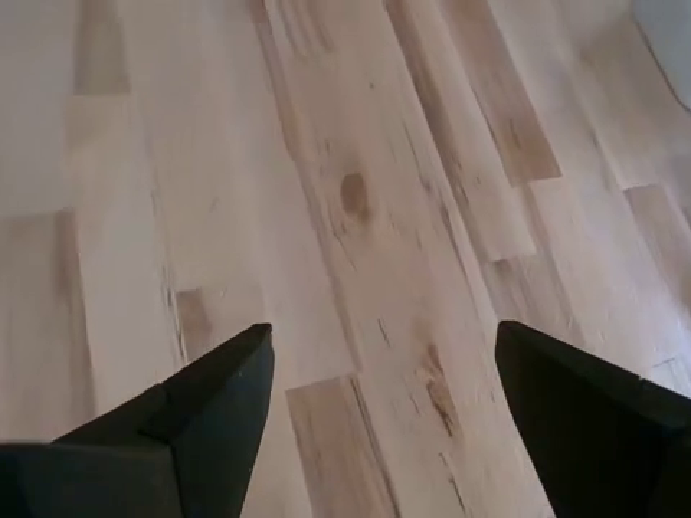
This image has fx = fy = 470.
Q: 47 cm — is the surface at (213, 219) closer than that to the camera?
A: yes
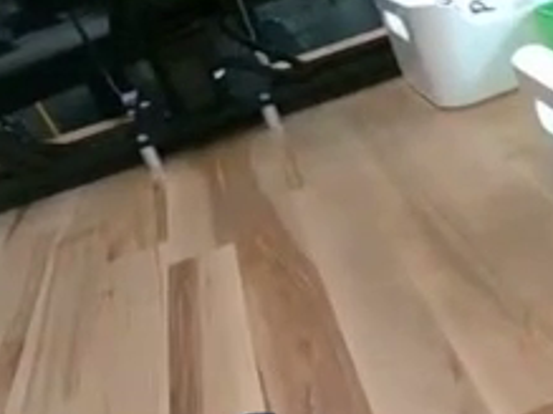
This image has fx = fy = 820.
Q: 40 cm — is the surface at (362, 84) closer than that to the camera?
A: no
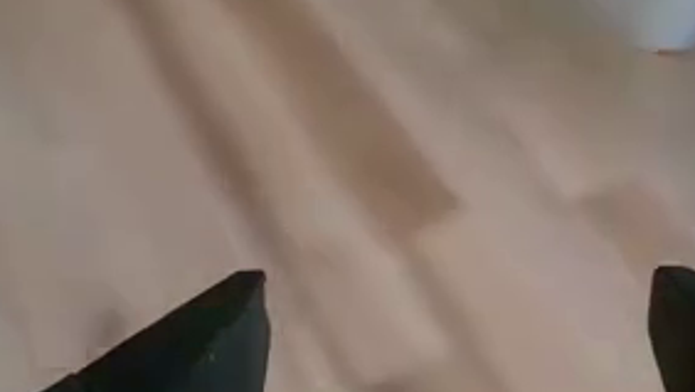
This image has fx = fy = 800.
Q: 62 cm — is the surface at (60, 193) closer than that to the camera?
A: yes
